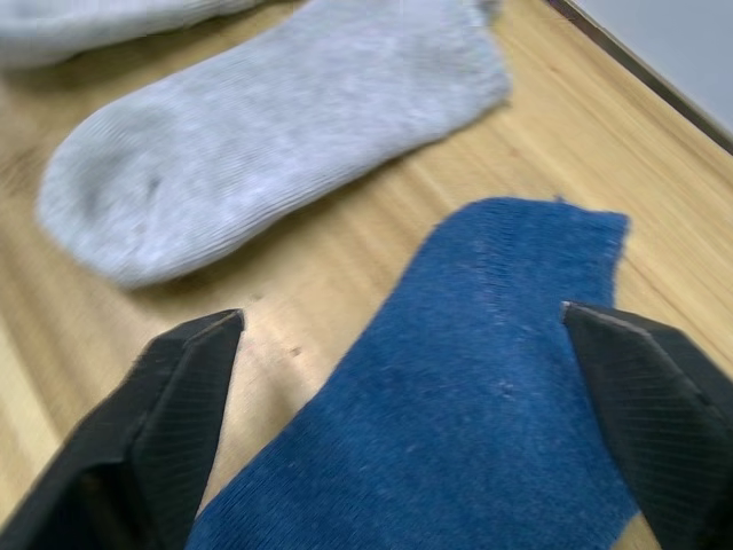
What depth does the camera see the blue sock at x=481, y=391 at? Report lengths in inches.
5.1 inches
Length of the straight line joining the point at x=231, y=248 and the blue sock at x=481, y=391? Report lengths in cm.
8.4 centimetres
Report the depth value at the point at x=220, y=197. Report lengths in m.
0.140 metres
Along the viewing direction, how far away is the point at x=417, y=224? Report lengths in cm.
16.1 centimetres
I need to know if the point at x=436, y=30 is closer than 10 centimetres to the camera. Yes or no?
no
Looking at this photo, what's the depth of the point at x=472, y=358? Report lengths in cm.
13.4 centimetres
